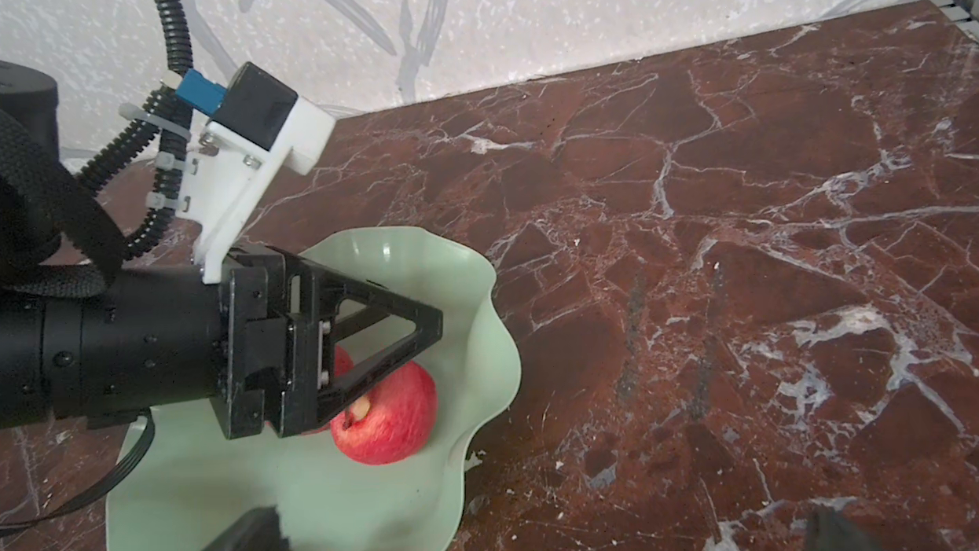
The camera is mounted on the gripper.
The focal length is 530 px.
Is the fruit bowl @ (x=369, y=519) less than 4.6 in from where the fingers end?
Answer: no
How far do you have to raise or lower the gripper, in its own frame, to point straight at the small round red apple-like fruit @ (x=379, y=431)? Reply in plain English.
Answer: The up/down offset of the small round red apple-like fruit @ (x=379, y=431) from the tool axis, in gripper coordinates, is 12.1 cm down.
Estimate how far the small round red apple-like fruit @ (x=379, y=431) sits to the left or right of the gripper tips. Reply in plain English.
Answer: Laterally, the small round red apple-like fruit @ (x=379, y=431) lies away from the gripper tips by 7.7 cm to the left.
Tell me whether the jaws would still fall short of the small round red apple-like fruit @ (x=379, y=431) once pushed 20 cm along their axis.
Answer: no
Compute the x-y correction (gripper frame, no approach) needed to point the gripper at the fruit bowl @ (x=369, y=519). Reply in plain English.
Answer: Aligning the claw with the fruit bowl @ (x=369, y=519) in the tool frame takes 8.9 cm to the left and 17.7 cm down.
